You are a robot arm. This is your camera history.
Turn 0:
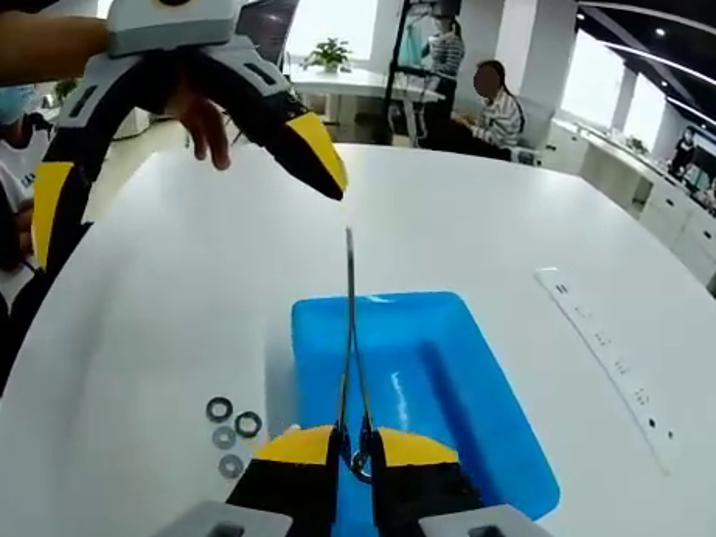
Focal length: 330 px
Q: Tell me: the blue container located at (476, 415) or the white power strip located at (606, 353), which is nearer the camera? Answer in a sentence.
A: It's the blue container.
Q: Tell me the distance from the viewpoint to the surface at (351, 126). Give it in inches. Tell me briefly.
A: Looks like 104.6 inches.
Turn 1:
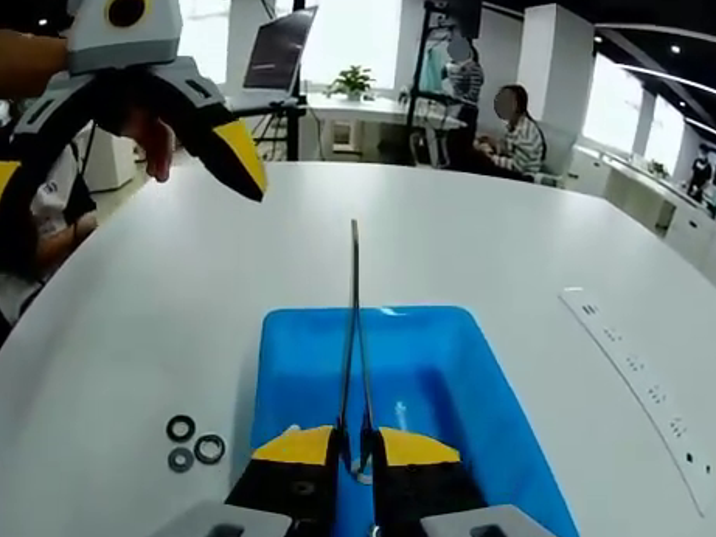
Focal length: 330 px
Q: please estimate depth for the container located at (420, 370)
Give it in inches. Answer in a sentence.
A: Its depth is about 8.2 inches.
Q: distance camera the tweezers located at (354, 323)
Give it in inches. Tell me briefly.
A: Close to 7.3 inches.
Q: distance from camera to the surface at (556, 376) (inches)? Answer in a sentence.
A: I'd estimate 8.5 inches.
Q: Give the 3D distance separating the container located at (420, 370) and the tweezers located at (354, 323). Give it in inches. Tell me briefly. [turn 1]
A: 2.4 inches or so.
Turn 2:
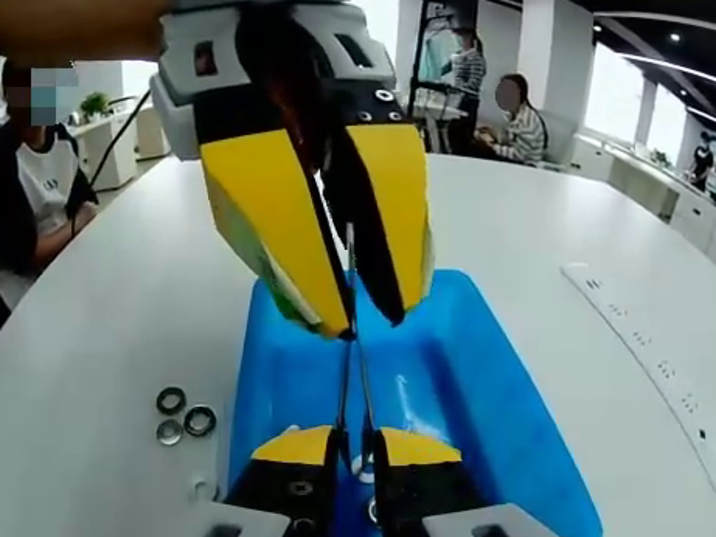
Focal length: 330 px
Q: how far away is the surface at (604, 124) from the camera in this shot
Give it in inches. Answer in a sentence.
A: I'd say 133.8 inches.
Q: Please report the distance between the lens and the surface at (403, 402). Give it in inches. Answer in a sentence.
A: It's about 6.6 inches away.
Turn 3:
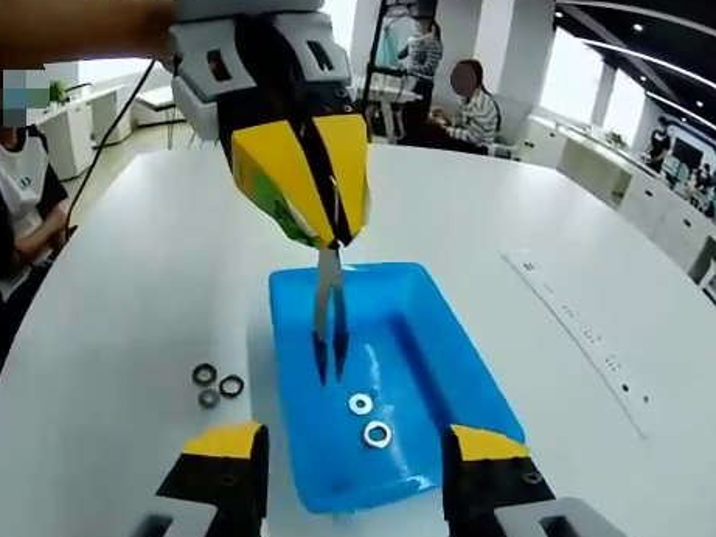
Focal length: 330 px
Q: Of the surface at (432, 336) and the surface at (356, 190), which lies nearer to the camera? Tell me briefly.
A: The surface at (356, 190), it seems.
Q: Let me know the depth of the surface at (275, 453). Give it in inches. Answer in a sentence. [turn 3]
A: The depth is 6.9 inches.
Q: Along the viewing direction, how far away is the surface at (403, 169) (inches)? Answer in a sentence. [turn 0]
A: The camera is 23.0 inches from the surface at (403, 169).
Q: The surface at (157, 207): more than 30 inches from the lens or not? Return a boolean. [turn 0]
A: False
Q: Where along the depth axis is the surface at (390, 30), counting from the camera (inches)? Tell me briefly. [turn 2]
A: Roughly 132.5 inches from the viewpoint.
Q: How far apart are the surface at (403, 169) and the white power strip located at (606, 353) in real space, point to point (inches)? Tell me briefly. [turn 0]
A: 17.8 inches or so.
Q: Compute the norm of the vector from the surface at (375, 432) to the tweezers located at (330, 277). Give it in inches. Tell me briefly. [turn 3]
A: Around 5.0 inches, point to point.
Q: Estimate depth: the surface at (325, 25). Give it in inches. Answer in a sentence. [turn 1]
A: I'd say 126.3 inches.
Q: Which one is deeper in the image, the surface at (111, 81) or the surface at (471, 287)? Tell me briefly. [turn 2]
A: the surface at (111, 81)
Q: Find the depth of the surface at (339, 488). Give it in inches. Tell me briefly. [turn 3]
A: Roughly 6.3 inches.
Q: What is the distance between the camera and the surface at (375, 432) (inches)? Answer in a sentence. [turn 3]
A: Its depth is about 7.6 inches.
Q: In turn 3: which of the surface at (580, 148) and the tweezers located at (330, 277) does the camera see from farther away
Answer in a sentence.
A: The surface at (580, 148) is deeper.
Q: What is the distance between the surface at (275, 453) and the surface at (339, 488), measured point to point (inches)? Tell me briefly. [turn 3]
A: 1.8 inches or so.
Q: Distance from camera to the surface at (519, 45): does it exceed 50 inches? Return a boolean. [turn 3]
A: True
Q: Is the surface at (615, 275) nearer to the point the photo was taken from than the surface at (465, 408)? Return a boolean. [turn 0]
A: False
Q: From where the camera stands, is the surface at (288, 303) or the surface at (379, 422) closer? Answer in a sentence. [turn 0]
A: The surface at (379, 422) is nearer.
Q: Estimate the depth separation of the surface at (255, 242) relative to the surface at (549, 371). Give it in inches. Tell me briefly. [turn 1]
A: 5.0 inches behind.
